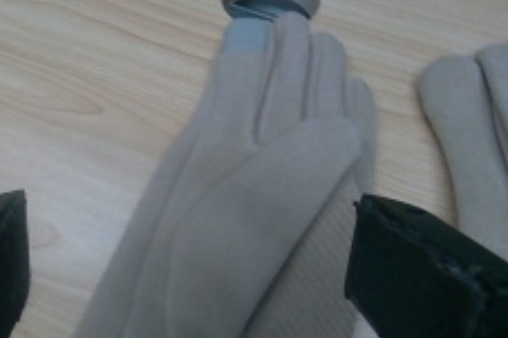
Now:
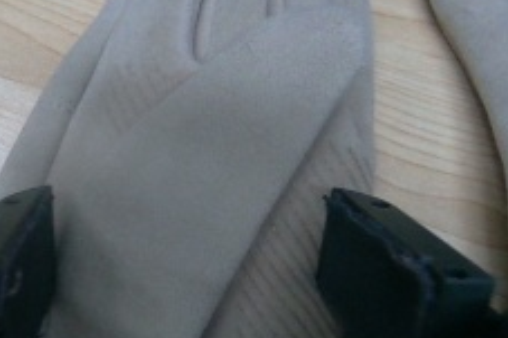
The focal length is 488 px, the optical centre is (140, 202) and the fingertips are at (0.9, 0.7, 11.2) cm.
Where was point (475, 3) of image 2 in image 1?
[449, 109]
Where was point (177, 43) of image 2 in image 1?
[245, 134]
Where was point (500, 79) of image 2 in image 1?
[461, 160]
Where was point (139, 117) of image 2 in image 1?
[220, 178]
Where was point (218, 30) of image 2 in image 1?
[271, 126]
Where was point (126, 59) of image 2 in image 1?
[213, 142]
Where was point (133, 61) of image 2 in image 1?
[217, 144]
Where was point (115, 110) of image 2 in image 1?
[206, 173]
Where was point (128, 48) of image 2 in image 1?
[214, 136]
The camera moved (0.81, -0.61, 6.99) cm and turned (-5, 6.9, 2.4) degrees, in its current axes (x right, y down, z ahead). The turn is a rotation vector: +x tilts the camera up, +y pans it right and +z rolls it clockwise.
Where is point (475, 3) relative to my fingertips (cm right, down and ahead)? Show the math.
Match in image 1: (449, 109)
Lens distortion: small
With the camera's turn undone = (449, 109) rotated by (5, -6.9, -2.4) degrees = (373, 60)
Disparity in x = 373 − 475 = -102 px
Pixels from centre = 373 − 140 = 233 px
Depth = (focal length × move right − pixels from centre × move ahead) / disparity = (488 × 0.81 − 233 × 6.99) / (-102) = (395.28 − 1628.67) / (-102) = -1233.39 / (-102) = 12.1 cm
Right of the camera ≈ 8.4 cm
Down from the camera ≈ -5.1 cm
From the fingertips = (right, down, depth) − fingertips = (8.4, -5.1, 12.1) − (0.9, 0.7, 11.2) = (7.5, -5.8, 0.9) cm
Would the fingertips close on that exact spot? no
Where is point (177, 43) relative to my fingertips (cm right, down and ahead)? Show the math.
Match in image 1: (245, 134)
Lens distortion: small
With the camera's turn undone = (245, 134) rotated by (5, -6.9, -2.4) degrees = (182, 88)
Disparity in y = 88 − 43 = 45 px
Pixels from centre = 88 − 202 = -114 px
Depth = (focal length × move down − pixels from centre × move ahead) / disparity = (488 × (-0.61) − (-114) × 6.99) / 45 = (-297.68 − (-796.86)) / 45 = 499.18 / 45 = 11.1 cm
Right of the camera = (x − centre x) × depth / focal length = (177 − 140) × 11.1 / 488 = 0.8 cm
Down from the camera = (y − centre y) × depth / focal length = (43 − 202) × 11.1 / 488 = -3.6 cm
From the fingertips = (right, down, depth) − fingertips = (0.8, -3.6, 11.1) − (0.9, 0.7, 11.2) = (-0.1, -4.3, -0.1) cm
Would the fingertips close on that exact spot? no
